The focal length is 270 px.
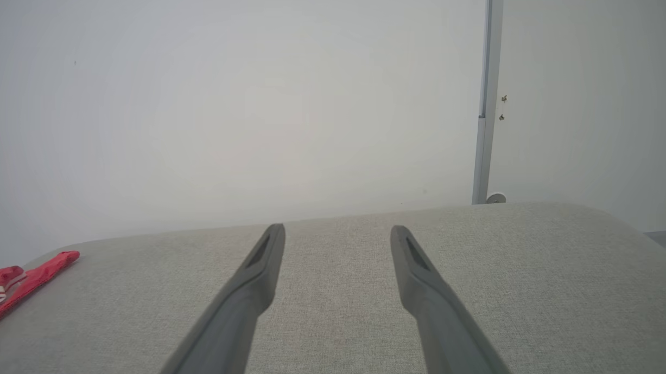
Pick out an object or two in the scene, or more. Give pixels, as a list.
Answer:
- garment [24,284]

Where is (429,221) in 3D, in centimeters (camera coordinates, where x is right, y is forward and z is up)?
(14.1, 39.5, -5.2)

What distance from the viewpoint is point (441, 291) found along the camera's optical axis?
7.4 centimetres

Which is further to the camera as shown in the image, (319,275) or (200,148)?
(200,148)

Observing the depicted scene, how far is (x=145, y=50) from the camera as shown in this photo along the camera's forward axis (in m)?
0.493

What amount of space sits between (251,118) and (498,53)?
1.595ft

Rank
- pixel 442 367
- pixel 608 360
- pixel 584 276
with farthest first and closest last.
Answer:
pixel 584 276
pixel 608 360
pixel 442 367

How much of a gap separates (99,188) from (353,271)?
2.207 ft

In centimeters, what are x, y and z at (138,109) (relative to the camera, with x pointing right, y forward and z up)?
(-40.3, 54.3, 16.0)

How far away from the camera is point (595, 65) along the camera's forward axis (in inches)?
19.41

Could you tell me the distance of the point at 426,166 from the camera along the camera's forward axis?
56.3 cm

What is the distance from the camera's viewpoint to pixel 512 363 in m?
0.202

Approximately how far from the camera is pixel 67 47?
0.493 m

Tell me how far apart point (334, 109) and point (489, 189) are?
0.403 meters

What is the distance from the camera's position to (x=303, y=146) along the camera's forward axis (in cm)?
56.0

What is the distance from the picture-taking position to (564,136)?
0.555 metres

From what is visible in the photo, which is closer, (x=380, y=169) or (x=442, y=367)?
(x=442, y=367)

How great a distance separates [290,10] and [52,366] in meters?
0.582
